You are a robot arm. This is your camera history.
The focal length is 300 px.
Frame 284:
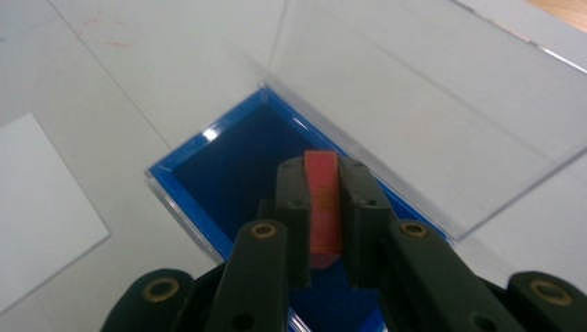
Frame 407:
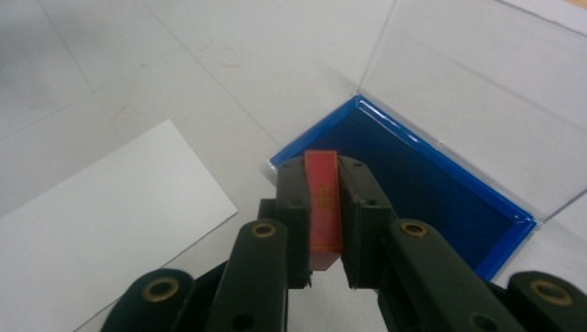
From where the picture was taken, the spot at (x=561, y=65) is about 199 millimetres away.
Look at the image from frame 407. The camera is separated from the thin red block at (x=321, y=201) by 94 millimetres.
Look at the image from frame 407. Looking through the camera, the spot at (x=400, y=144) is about 195 millimetres away.
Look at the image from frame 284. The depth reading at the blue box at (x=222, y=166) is 159 millimetres.
